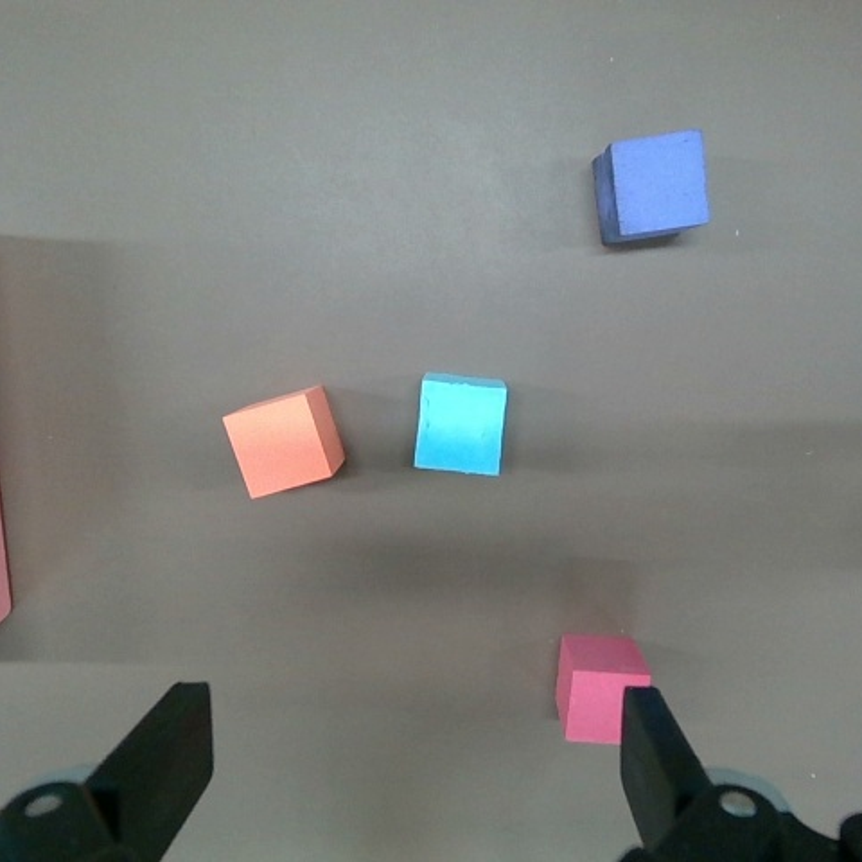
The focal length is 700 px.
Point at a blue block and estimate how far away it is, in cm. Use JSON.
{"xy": [464, 408], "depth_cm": 47.1}
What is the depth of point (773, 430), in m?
0.54
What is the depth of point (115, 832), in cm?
11.1
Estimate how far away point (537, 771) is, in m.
0.59
